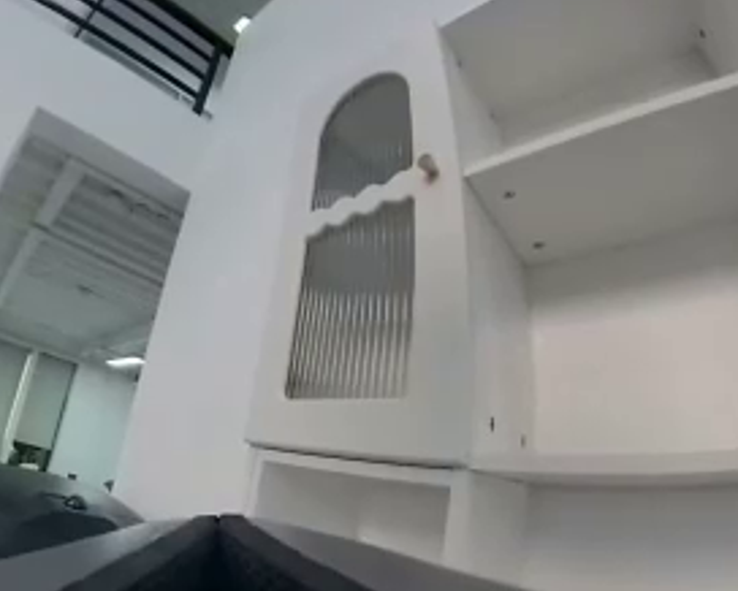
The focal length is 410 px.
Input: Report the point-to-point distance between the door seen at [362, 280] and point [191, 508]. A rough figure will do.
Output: 793 millimetres
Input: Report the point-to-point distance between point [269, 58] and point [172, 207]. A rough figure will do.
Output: 882 millimetres
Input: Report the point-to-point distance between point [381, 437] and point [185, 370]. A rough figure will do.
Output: 964 millimetres
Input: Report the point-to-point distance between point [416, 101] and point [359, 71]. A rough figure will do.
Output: 193 millimetres
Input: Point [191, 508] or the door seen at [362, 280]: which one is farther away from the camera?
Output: point [191, 508]
